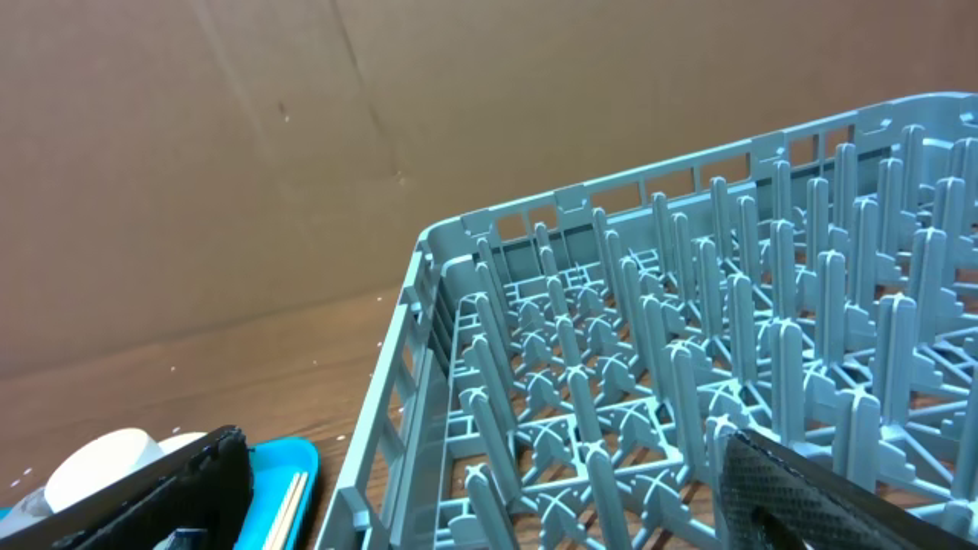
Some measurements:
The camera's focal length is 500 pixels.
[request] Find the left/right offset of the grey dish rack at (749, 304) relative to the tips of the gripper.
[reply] 17.2 centimetres right
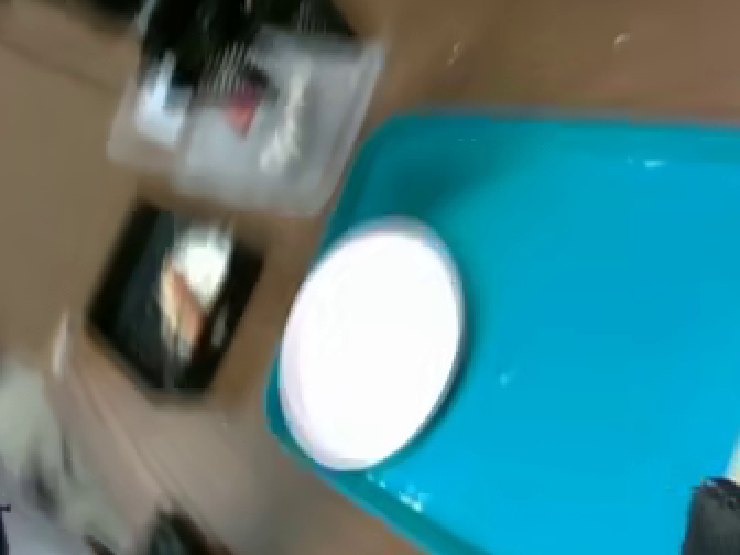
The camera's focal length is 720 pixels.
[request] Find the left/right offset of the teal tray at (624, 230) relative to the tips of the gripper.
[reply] 18.0 centimetres right
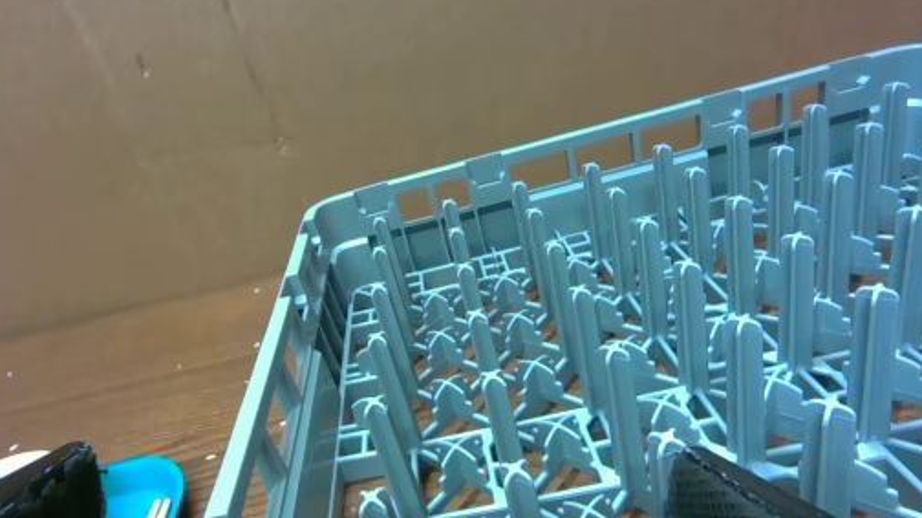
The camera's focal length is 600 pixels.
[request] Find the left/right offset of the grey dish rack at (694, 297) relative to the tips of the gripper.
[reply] 16.8 centimetres right
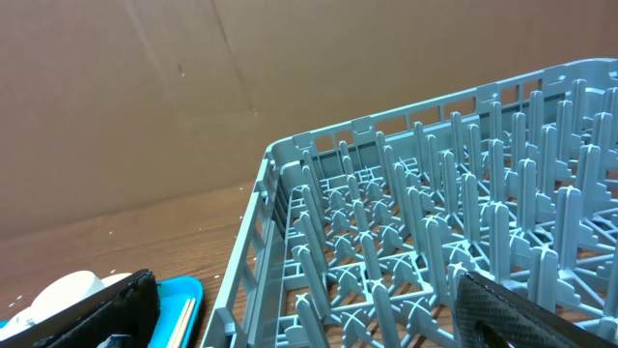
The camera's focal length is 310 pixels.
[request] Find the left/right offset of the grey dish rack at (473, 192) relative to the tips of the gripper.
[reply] 17.1 centimetres right
